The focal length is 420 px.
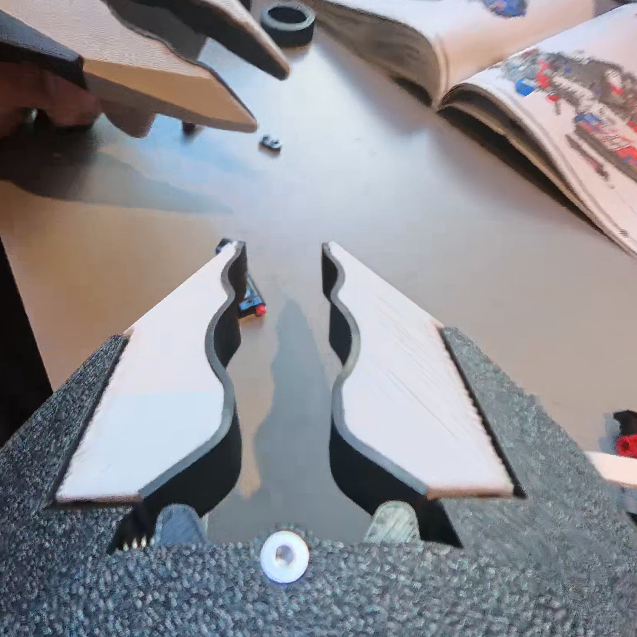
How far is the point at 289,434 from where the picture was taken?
0.174 metres

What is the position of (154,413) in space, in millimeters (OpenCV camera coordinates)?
(-30, 17, 74)

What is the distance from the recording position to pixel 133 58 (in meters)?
0.137

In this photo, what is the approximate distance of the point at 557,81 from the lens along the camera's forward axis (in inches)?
10.65

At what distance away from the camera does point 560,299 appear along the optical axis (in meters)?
0.229

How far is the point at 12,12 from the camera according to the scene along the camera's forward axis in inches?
4.92

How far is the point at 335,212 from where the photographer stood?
0.773 ft

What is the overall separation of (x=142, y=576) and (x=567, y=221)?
28.2cm

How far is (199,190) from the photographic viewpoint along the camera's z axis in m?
0.229

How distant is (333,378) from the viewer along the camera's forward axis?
189 mm

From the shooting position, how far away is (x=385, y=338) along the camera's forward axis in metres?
0.095

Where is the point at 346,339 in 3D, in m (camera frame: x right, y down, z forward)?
(0.006, 0.005, 0.108)

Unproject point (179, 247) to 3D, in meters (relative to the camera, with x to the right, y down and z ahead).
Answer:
(-0.073, -0.037, 0.209)
